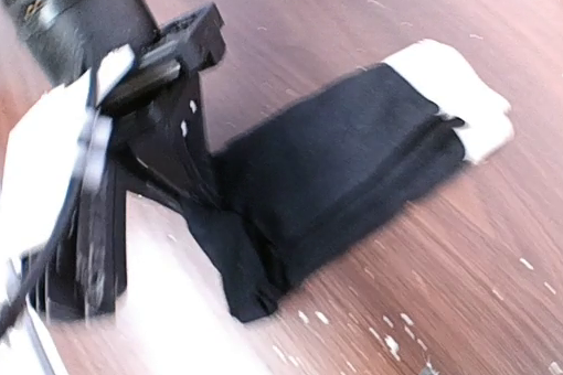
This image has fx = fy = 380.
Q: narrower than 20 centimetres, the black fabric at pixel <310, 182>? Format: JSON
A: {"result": true}
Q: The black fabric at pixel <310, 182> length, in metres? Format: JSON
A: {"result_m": 0.155}
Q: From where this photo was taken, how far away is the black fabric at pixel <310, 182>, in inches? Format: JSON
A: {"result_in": 8.1}
